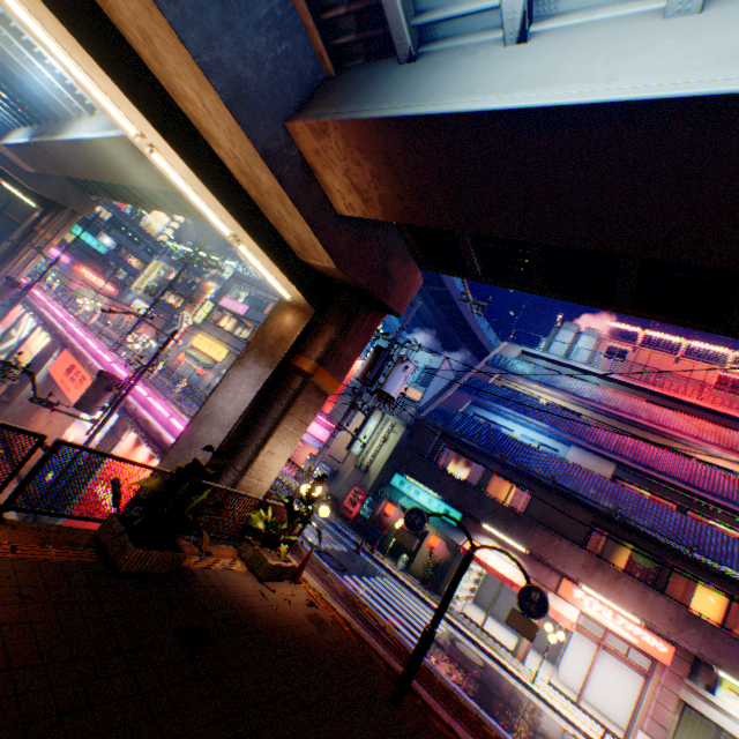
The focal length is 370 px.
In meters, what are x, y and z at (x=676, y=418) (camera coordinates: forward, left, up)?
(20.53, -17.03, -2.73)

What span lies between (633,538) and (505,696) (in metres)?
8.99

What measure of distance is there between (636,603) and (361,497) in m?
13.8

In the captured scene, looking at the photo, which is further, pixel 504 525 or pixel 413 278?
pixel 504 525

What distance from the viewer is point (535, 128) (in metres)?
4.32

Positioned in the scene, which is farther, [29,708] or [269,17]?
[269,17]

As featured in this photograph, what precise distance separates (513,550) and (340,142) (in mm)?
18340

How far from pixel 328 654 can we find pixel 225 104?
385 inches

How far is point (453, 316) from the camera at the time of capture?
4725cm

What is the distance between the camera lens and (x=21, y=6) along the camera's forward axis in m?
5.35

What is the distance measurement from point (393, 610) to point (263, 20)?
15.9m

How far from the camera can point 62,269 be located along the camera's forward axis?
183 ft

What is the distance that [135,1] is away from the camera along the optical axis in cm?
492

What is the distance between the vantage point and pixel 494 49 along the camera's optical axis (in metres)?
4.98

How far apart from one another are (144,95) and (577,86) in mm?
6523

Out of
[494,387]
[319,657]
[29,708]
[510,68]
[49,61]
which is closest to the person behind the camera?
[29,708]

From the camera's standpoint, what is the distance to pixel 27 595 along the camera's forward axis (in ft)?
14.3

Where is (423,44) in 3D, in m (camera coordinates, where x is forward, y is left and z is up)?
(5.79, -0.84, 5.10)

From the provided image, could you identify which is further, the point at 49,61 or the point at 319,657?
the point at 49,61

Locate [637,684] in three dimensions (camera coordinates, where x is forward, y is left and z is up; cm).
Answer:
(1619, -1176, -1378)

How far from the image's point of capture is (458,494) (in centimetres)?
1867

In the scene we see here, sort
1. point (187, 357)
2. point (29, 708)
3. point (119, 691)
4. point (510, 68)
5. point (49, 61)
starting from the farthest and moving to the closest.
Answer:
point (187, 357) → point (49, 61) → point (510, 68) → point (119, 691) → point (29, 708)

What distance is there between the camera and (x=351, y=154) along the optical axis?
252 inches
